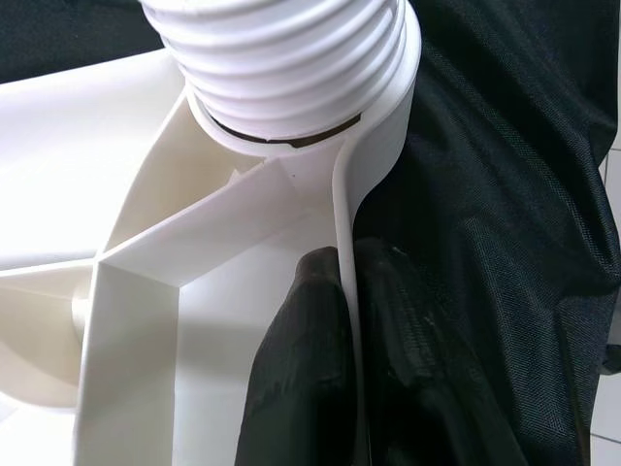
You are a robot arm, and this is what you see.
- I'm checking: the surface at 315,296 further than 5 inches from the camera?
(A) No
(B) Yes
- A
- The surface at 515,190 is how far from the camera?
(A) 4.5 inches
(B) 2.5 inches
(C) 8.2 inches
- A
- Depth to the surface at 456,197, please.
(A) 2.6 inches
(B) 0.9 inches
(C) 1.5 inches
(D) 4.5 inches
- D
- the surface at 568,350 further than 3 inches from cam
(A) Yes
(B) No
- A
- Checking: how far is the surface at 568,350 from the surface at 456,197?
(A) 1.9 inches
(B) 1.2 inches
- A
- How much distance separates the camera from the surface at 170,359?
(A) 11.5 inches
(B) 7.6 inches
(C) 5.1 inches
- C
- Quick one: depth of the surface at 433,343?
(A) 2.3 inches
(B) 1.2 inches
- A
